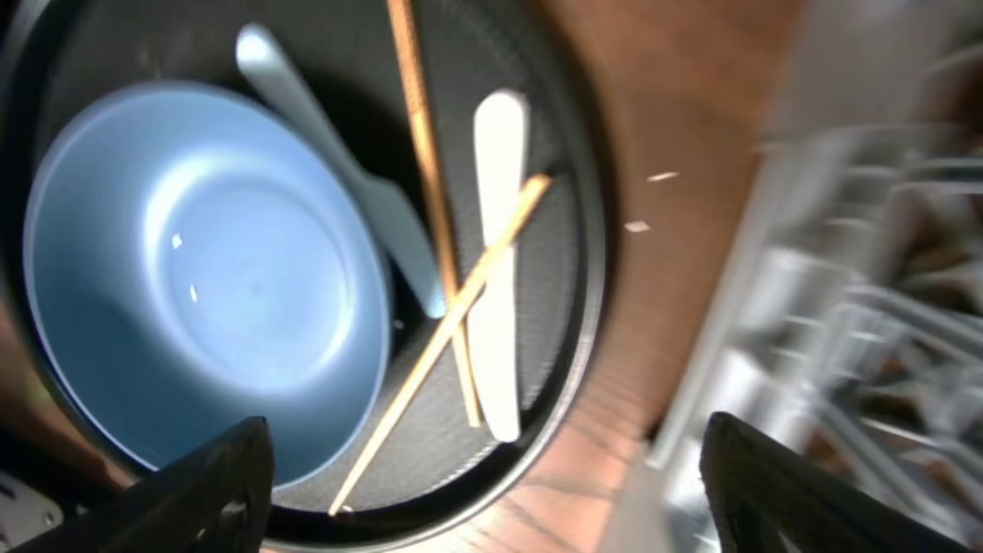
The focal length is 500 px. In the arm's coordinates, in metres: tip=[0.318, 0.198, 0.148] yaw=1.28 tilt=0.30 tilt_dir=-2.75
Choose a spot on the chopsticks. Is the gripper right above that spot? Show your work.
Chopsticks: at (438, 200)
Where the gripper would land: (549, 288)
Gap right in the picture ≈ -0.054 m
Gap up in the picture ≈ 0.041 m
Picture right, in the arm's axes = (cos(yaw), sin(yaw)) = (cos(1.28), sin(1.28)) = (0.287, 0.958)
Picture up, in the arm's axes = (-sin(yaw), cos(yaw)) = (-0.958, 0.287)
Move = gap right · picture right + gap up · picture up = -0.054 · (0.287, 0.958) + 0.041 · (-0.958, 0.287) = (-0.055, -0.040) m
Target = tip + move = (0.318, 0.198) + (-0.055, -0.040) = (0.263, 0.158) m
Length of the move = √((-0.055)² + (-0.040)²) = 0.068 m
Lined up (within 0.02 m)? 0.068 ≥ 0.02, so no
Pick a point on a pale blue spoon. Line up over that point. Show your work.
Pale blue spoon: at (332, 154)
Where the gripper would land: (549, 288)
Gap right in the picture ≈ -0.108 m
Gap up in the picture ≈ 0.063 m
Picture right, in the arm's axes = (cos(yaw), sin(yaw)) = (cos(1.28), sin(1.28)) = (0.287, 0.958)
Picture up, in the arm's axes = (-sin(yaw), cos(yaw)) = (-0.958, 0.287)
Move = gap right · picture right + gap up · picture up = -0.108 · (0.287, 0.958) + 0.063 · (-0.958, 0.287) = (-0.091, -0.085) m
Target = tip + move = (0.318, 0.198) + (-0.091, -0.085) = (0.227, 0.113) m
Length of the move = √((-0.091)² + (-0.085)²) = 0.125 m
Lined up before moving (within 0.02 m)? 0.125 ≥ 0.02, so no
